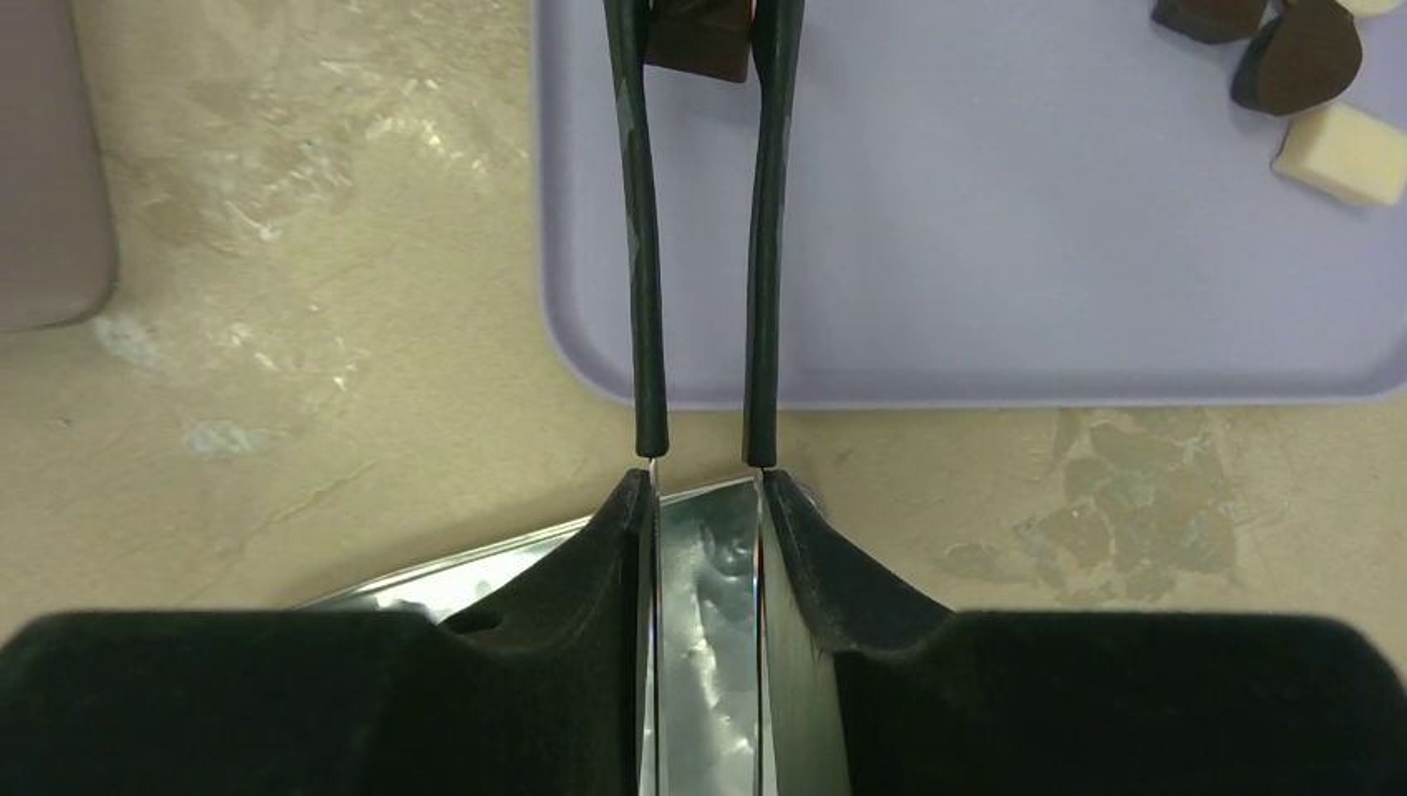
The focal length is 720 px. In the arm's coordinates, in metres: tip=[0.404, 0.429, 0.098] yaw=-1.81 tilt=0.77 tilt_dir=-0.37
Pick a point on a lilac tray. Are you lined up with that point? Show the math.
Lilac tray: at (1057, 249)
Going straight down, the gripper lands at: (682, 423)
Error right in the image ≈ 0.122 m
Error up in the image ≈ 0.054 m
Image right, in the arm's axes = (cos(yaw), sin(yaw)) = (cos(-1.81), sin(-1.81)) = (-0.237, -0.972)
Image up, in the arm's axes = (-sin(yaw), cos(yaw)) = (0.972, -0.237)
Move = error right × image right + error up × image up = 0.122 × (-0.237, -0.972) + 0.054 × (0.972, -0.237) = (0.024, -0.131) m
Target = tip + move = (0.404, 0.429) + (0.024, -0.131) = (0.428, 0.298) m
Distance to move = √(0.024² + (-0.131)²) = 0.133 m
Lined up (within 0.02 m)? 0.133 ≥ 0.02, so no
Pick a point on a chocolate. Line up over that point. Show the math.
Chocolate: at (1301, 58)
Going straight down, the gripper lands at: (682, 423)
Error right in the image ≈ 0.184 m
Error up in the image ≈ 0.109 m
Image right, in the arm's axes = (cos(yaw), sin(yaw)) = (cos(-1.81), sin(-1.81)) = (-0.237, -0.972)
Image up, in the arm's axes = (-sin(yaw), cos(yaw)) = (0.972, -0.237)
Move = error right × image right + error up × image up = 0.184 × (-0.237, -0.972) + 0.109 × (0.972, -0.237) = (0.062, -0.205) m
Target = tip + move = (0.404, 0.429) + (0.062, -0.205) = (0.466, 0.224) m
Distance to move = √(0.062² + (-0.205)²) = 0.214 m
Lined up before the move (within 0.02 m)? 0.214 ≥ 0.02, so no
